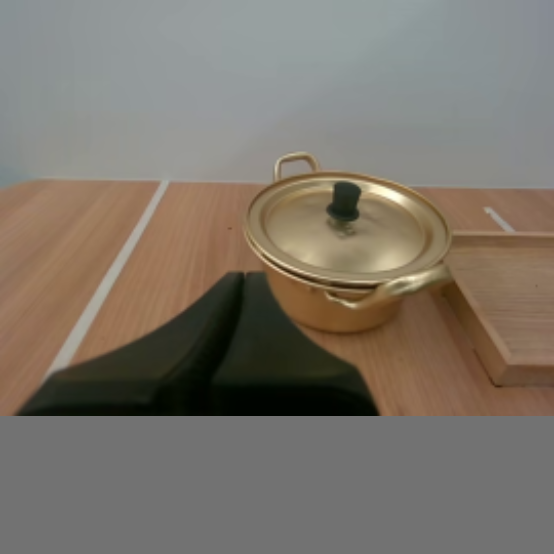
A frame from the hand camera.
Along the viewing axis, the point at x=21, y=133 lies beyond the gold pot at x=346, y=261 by 21.0 cm.
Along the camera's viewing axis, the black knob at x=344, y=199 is 27.2 cm out.
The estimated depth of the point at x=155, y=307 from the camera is 29.2 cm.
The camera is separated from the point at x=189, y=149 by 46.9 cm.
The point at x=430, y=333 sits 27.7 cm from the camera.
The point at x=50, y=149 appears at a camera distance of 46.5 cm.
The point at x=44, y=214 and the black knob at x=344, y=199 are 37.0 cm apart.
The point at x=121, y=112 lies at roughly 43.9 cm from the camera.
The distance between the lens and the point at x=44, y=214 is 41.0 cm.
